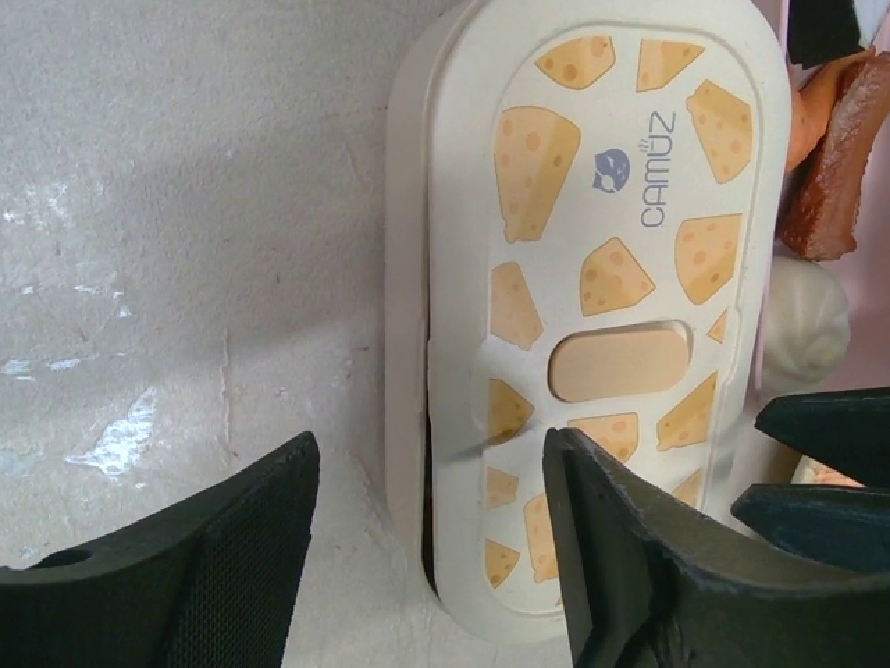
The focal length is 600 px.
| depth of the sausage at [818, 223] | 20.6 centimetres. |
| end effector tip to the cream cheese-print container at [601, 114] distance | 8.6 centimetres. |
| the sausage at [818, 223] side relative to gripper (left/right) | Right. |
